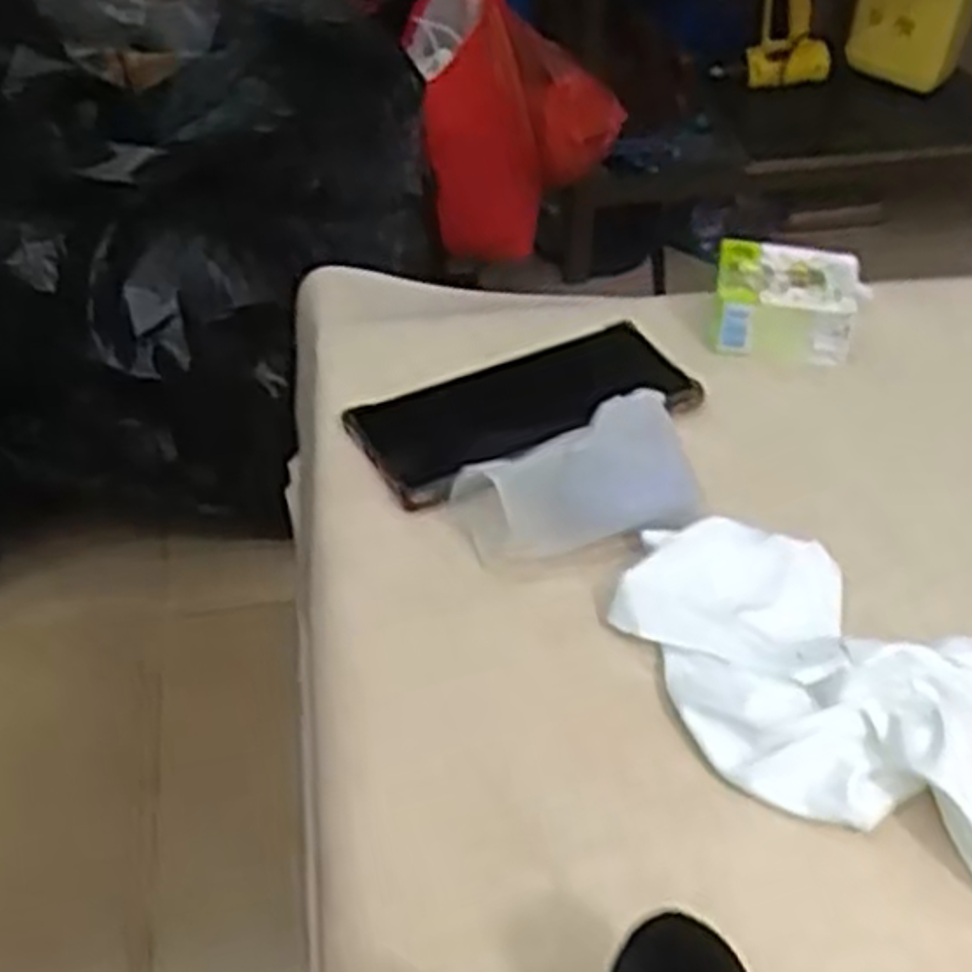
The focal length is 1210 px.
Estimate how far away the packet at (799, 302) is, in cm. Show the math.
Opposite edges: (716, 275), (868, 294)
Real size ≈ 8.3 cm
Size in the image = √((868 - 716)² + (294 - 275)²) = 153 px
Distance from the camera = focal length × real size / size in the image = 1210 × 8.3 / 153 = 65.6 cm
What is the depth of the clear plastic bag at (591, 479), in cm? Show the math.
Opposite edges: (464, 530), (682, 442)
Real size ≈ 10.4 cm
Size in the image = √((682 - 464)² + (530 - 442)²) = 235 px
Distance from the camera = focal length × real size / size in the image = 1210 × 10.4 / 235 = 53.5 cm
